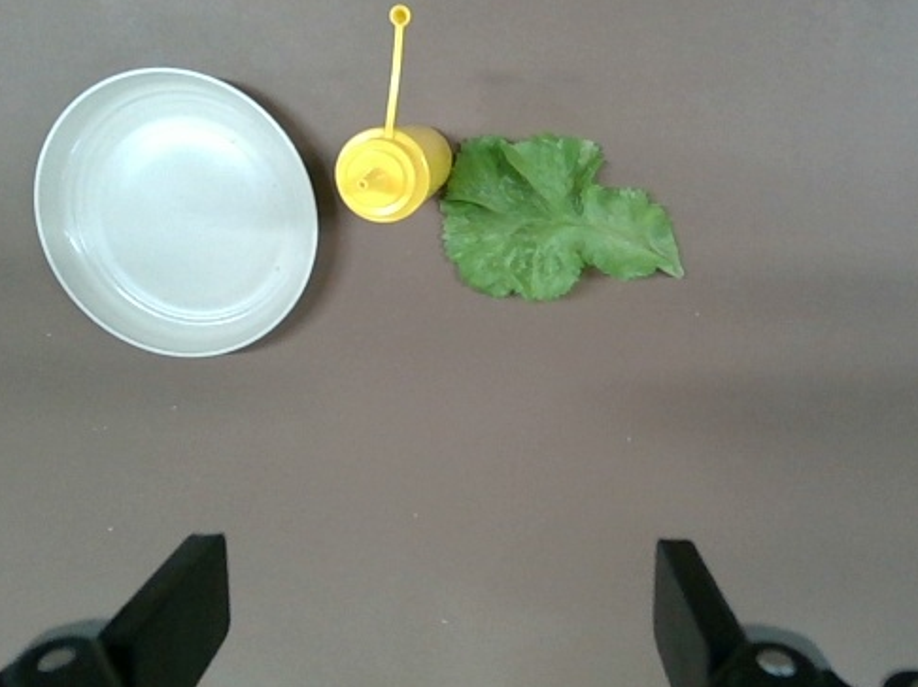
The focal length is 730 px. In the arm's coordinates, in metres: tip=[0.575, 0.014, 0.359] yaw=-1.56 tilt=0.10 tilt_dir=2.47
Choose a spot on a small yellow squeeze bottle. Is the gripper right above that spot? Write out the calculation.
Small yellow squeeze bottle: at (391, 174)
Where the gripper would land: (508, 277)
Error right in the image ≈ -0.050 m
Error up in the image ≈ 0.078 m
Image right, in the arm's axes = (cos(yaw), sin(yaw)) = (cos(-1.56), sin(-1.56)) = (0.011, -1.000)
Image up, in the arm's axes = (-sin(yaw), cos(yaw)) = (1.000, 0.011)
Move = error right × image right + error up × image up = -0.050 × (0.011, -1.000) + 0.078 × (1.000, 0.011) = (0.077, 0.051) m
New position = tip + move = (0.575, 0.014) + (0.077, 0.051) = (0.652, 0.065) m
Distance to move = √(0.077² + 0.051²) = 0.092 m
Lined up (within 0.02 m)? 0.092 ≥ 0.02, so no
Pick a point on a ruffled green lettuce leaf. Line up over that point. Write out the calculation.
Ruffled green lettuce leaf: at (556, 216)
Where the gripper would land: (508, 277)
Error right in the image ≈ 0.032 m
Error up in the image ≈ 0.043 m
Image right, in the arm's axes = (cos(yaw), sin(yaw)) = (cos(-1.56), sin(-1.56)) = (0.011, -1.000)
Image up, in the arm's axes = (-sin(yaw), cos(yaw)) = (1.000, 0.011)
Move = error right × image right + error up × image up = 0.032 × (0.011, -1.000) + 0.043 × (1.000, 0.011) = (0.043, -0.032) m
New position = tip + move = (0.575, 0.014) + (0.043, -0.032) = (0.618, -0.018) m
Distance to move = √(0.043² + (-0.032)²) = 0.054 m
Already lined up (within 0.02 m)? 0.054 ≥ 0.02, so no
